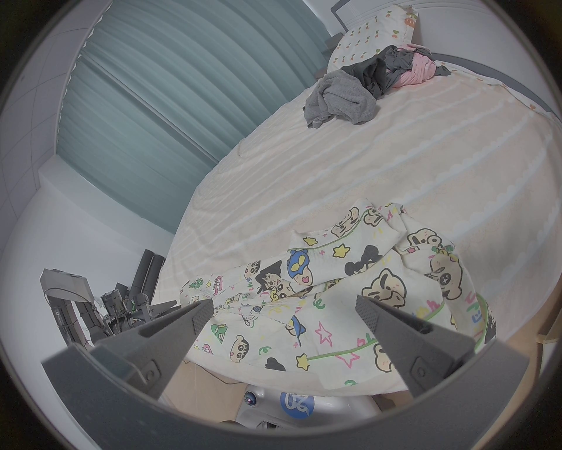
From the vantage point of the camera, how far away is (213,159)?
1520 mm

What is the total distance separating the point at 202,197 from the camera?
1010mm

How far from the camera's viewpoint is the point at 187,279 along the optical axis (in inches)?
19.76

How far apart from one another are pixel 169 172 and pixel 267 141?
1.556 m

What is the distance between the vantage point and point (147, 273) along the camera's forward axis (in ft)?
5.626

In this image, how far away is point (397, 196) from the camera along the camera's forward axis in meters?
0.185

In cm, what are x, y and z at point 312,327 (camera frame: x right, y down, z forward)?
(3.5, 11.3, 14.6)

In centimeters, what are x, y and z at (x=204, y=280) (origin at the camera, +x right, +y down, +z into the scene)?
(-21.7, 15.7, 38.7)

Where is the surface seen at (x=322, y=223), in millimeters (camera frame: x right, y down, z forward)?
(71, -2, 255)

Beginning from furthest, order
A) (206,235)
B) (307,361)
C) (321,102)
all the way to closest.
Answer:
1. (206,235)
2. (321,102)
3. (307,361)

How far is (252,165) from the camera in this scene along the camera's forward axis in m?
0.625

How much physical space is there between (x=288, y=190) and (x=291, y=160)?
132 mm

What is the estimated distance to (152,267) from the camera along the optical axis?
1.806m

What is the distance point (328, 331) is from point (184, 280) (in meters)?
0.590

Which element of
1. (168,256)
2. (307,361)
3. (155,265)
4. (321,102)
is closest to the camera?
(307,361)

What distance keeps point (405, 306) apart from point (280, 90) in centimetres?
165.8

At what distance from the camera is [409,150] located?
198 mm

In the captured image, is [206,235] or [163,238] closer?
[206,235]

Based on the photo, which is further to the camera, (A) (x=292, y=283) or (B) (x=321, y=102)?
(B) (x=321, y=102)

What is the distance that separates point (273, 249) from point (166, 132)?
1802 millimetres

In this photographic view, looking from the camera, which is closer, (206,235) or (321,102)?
(321,102)

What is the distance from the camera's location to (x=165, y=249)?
2.094 m

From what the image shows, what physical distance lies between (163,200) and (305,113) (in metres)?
2.190
